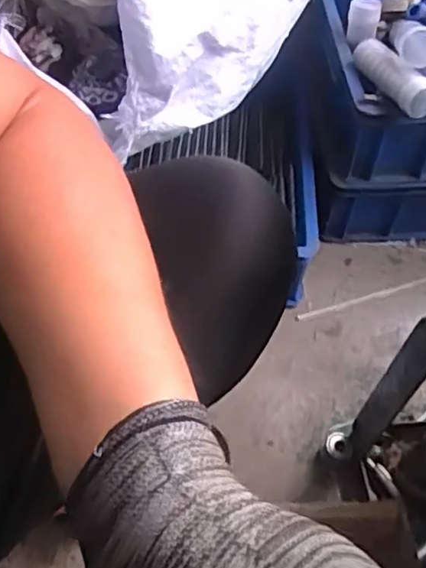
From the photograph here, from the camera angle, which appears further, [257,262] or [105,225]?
[257,262]

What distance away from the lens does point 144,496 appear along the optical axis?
0.702ft

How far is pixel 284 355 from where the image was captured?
83.1 cm

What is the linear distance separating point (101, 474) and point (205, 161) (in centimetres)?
23.6

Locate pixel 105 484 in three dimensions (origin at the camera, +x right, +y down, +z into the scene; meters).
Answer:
(-0.039, 0.069, 0.226)

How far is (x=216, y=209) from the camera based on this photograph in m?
0.410

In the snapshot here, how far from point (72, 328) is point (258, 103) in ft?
2.401

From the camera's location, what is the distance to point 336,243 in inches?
37.24

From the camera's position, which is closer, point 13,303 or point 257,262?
point 13,303

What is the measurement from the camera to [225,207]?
1.341 feet

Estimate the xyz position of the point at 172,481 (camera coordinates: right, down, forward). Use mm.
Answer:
(-14, 64, 214)

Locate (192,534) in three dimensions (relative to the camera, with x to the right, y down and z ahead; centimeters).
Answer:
(-0.7, 7.3, 19.5)

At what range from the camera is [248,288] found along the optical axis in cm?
41.9

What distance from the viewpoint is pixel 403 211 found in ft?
2.992

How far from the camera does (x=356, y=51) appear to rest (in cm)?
74.7

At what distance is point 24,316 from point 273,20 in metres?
0.522

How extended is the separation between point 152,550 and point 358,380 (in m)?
0.671

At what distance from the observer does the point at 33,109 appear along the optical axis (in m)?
0.326

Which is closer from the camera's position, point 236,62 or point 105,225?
point 105,225

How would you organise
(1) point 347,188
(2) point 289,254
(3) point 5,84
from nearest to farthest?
(3) point 5,84
(2) point 289,254
(1) point 347,188

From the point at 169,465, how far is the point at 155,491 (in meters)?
0.010

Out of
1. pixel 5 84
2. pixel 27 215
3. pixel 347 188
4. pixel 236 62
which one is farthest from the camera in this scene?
pixel 347 188

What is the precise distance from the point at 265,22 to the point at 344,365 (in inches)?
17.87
